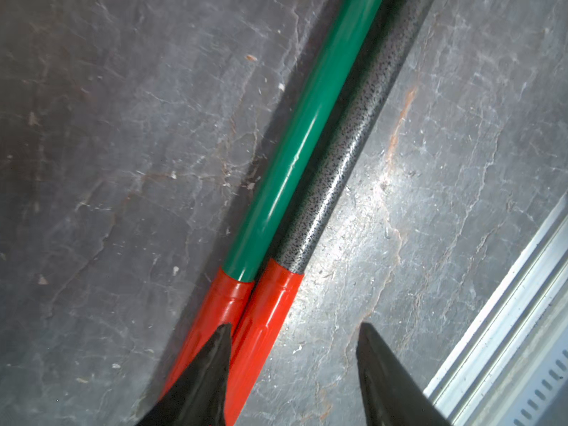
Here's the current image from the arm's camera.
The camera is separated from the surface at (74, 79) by 5.5 inches.
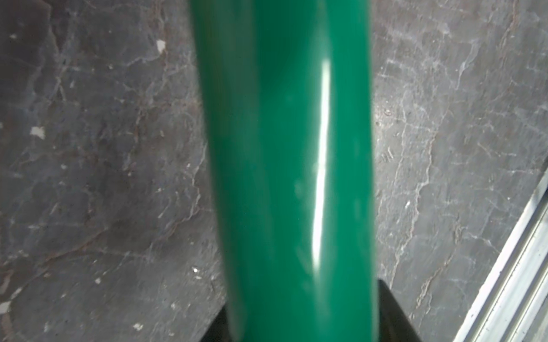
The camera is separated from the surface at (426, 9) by 5.3 inches.
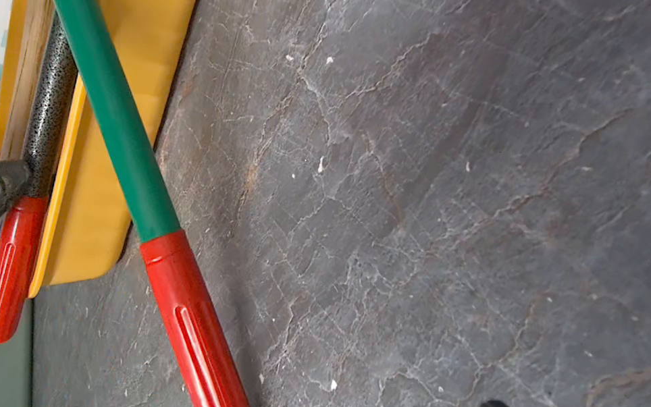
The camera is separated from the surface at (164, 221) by 8.7 inches.
